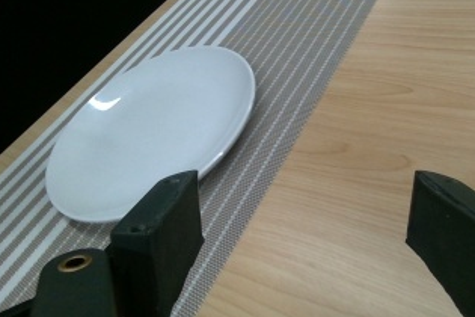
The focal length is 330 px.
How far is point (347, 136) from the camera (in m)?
0.229
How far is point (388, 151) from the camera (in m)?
0.212
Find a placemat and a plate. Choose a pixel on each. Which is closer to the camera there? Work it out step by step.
Placemat: pixel (291, 29), depth ≈ 33.6 cm
Plate: pixel (156, 129), depth ≈ 30.3 cm
Depths: 30.3 < 33.6
Closer to the camera: plate
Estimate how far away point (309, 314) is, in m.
0.168
